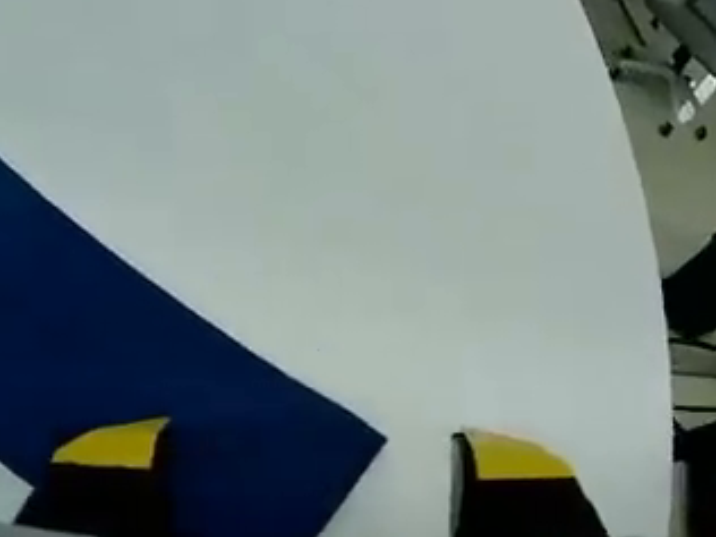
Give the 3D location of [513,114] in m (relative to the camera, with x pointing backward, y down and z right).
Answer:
(-0.257, -0.086, 0.092)

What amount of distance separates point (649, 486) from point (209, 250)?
0.22 m

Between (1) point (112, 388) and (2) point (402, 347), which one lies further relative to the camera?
(2) point (402, 347)

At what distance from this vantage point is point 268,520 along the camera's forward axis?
14.2 centimetres

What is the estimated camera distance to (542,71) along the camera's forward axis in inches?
11.42

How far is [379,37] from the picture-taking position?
264mm

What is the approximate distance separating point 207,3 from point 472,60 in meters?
0.17

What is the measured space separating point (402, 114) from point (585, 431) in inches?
6.94

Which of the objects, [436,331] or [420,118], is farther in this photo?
[420,118]

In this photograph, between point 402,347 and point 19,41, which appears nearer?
point 402,347

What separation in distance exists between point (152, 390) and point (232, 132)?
4.79 inches

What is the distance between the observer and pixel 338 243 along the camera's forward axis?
0.20m

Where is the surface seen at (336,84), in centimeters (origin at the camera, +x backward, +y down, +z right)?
(-23.6, -9.5, -1.0)

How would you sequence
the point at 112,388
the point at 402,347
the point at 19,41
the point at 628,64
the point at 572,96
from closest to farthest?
the point at 112,388
the point at 402,347
the point at 19,41
the point at 572,96
the point at 628,64

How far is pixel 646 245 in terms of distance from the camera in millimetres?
237

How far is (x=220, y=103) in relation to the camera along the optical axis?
0.706 feet

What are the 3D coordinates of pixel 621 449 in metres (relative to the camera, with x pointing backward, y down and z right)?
(-0.180, 0.084, 0.119)

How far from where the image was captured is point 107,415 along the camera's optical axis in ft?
0.47

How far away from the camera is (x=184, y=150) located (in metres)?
0.20

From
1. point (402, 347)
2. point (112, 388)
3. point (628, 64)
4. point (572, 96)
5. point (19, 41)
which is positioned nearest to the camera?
point (112, 388)

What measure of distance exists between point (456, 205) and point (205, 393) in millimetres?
136

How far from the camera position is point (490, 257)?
8.21 inches

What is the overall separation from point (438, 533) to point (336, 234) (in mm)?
125
